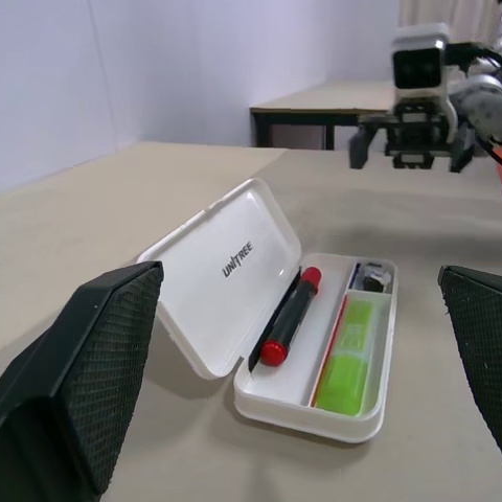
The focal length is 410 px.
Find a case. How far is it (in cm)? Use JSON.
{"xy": [233, 260], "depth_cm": 30.0}
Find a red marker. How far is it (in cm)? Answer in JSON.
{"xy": [277, 345], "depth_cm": 27.0}
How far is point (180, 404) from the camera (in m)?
0.255
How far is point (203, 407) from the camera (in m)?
0.251
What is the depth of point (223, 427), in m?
0.236
